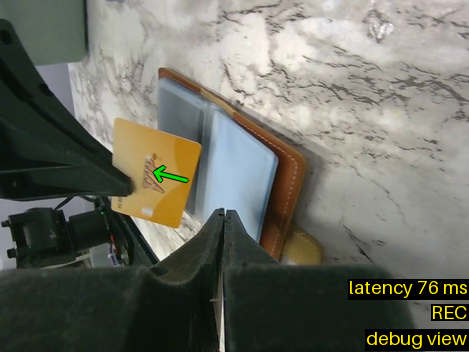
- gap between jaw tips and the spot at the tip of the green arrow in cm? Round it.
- About 7 cm.
